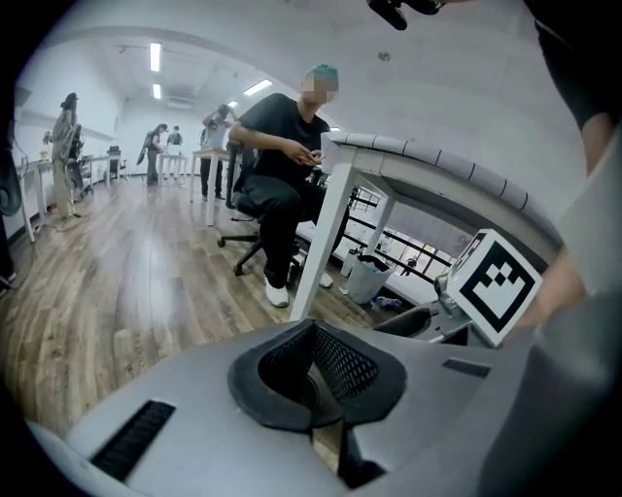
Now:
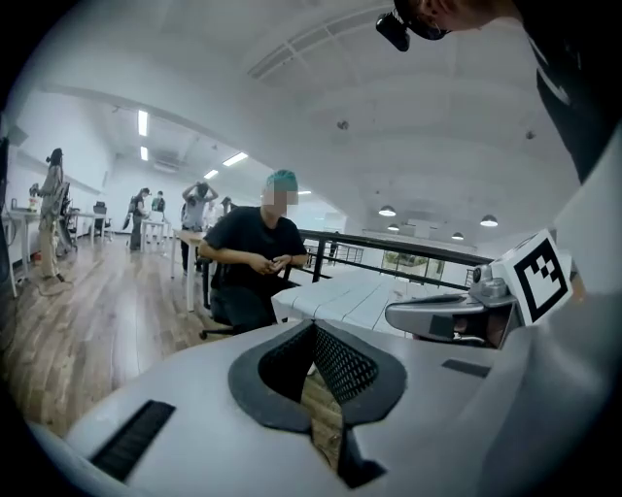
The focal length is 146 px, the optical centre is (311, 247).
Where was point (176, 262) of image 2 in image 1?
[195, 191]
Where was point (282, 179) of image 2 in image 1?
[323, 70]
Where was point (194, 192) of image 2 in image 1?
[216, 116]
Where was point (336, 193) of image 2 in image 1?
[367, 132]
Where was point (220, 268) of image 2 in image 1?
[246, 166]
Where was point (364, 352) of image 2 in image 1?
on the gripper
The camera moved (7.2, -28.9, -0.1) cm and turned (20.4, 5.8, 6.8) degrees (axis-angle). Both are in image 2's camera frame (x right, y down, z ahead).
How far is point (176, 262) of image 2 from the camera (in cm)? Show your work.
Match in image 1: (195, 191)
Lens distortion: too large to triangulate
Depth by eye ~ 241.4 cm
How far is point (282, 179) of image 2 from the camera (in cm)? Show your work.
Match in image 1: (323, 70)
Lens distortion: too large to triangulate
Depth by eye ~ 73.7 cm
